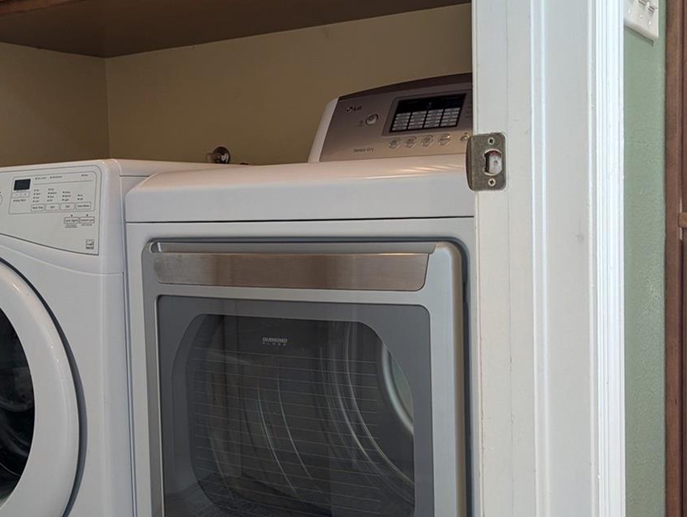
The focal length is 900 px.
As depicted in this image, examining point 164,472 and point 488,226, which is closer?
point 488,226

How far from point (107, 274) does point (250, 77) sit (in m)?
1.08

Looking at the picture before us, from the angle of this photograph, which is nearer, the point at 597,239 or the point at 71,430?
the point at 597,239

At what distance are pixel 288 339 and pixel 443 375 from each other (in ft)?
0.88

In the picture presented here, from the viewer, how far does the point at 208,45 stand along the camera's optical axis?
98.8 inches

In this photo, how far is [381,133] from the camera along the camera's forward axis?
1.80 m

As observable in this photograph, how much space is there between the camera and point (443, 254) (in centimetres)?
115

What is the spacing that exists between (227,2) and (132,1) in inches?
8.4

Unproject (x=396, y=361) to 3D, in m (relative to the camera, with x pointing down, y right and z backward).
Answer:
(0.14, 0.07, -1.22)

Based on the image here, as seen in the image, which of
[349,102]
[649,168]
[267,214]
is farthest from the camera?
[349,102]

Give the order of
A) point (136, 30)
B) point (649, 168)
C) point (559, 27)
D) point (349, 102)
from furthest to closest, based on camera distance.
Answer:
point (136, 30), point (349, 102), point (649, 168), point (559, 27)

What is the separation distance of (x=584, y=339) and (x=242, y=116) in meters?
1.70

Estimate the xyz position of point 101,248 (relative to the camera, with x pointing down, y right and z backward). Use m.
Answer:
(-0.02, -0.40, -1.48)

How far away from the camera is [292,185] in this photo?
1299 mm

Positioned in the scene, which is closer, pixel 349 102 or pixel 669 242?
pixel 669 242

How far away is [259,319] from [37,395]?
443 millimetres

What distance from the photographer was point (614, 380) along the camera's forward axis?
918 millimetres

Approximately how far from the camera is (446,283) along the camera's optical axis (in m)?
1.15

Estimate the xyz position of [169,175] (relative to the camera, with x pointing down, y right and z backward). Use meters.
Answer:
(-0.14, -0.29, -1.51)

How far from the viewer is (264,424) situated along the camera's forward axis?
1.36 m

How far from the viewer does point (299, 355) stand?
1.32 m

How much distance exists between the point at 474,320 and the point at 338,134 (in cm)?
89

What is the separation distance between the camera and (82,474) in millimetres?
1503
